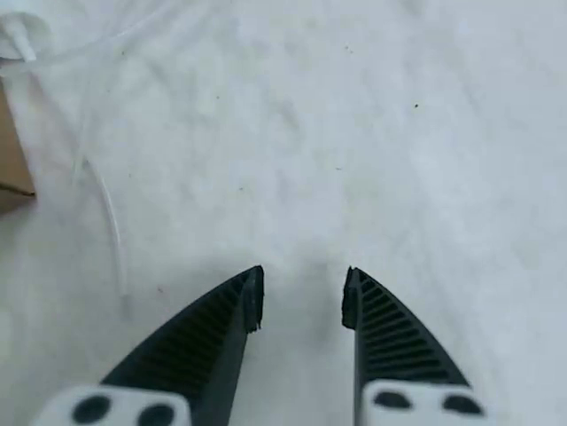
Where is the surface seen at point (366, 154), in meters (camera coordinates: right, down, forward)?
(0.037, -0.029, 0.196)

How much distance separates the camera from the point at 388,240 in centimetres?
19.1

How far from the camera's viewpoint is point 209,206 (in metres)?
0.190

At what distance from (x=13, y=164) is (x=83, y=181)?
28 millimetres

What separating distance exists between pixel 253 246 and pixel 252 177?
3.3 cm

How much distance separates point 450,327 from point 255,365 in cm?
9.2

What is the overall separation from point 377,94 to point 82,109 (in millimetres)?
146

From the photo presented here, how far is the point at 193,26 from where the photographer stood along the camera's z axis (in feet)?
0.662

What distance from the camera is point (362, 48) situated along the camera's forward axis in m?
0.204

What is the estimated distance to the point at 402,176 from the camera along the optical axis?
0.644 ft

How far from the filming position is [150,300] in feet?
0.600

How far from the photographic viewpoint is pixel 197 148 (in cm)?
19.4

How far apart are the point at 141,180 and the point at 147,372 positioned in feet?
0.403

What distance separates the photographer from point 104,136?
195 mm

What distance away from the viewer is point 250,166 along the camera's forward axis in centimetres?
19.3

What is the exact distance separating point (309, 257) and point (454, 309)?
72 mm

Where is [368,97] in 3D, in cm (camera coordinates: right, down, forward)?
(3.9, -5.8, 20.0)

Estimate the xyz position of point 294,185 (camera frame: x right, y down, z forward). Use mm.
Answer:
(2, -14, 193)
